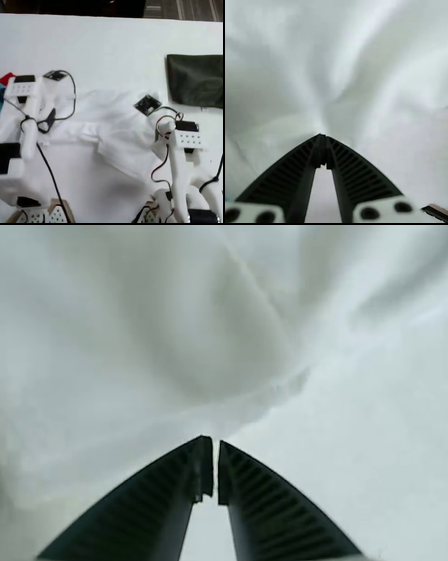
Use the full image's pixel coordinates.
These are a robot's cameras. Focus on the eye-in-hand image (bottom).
Taking depth into account, the white fabric at pixel (117, 328) and the surface at (206, 356) are 3.0 cm apart.
Taking depth into account, the surface at (215, 255) and the surface at (109, 420) are 6.6 cm apart.
Taking depth into account, the surface at (254, 481) and the surface at (106, 527) are 3.9 cm apart.
Taking depth into account, the surface at (243, 298) and the surface at (171, 328) are 2.5 cm apart.
Looking through the camera, the surface at (109, 420) is about 14.4 cm away.
